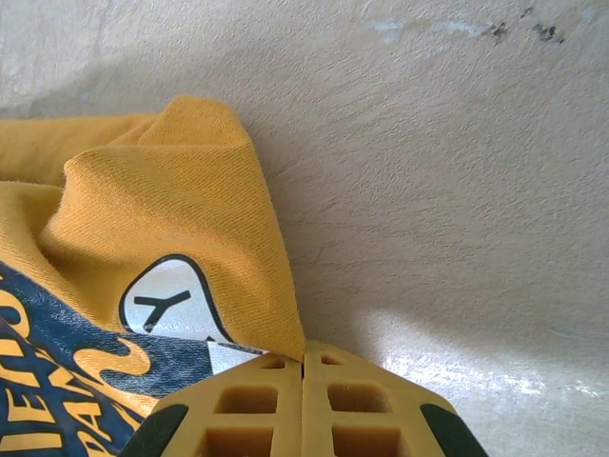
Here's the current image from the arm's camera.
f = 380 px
The extra depth of the spot at (249, 319) over the spot at (354, 442) is 0.021 m.
The distance between the lens and the spot at (481, 354) is 0.097 m.
The distance separating the spot at (101, 185) and the spot at (232, 149) is roughly 0.029 m.
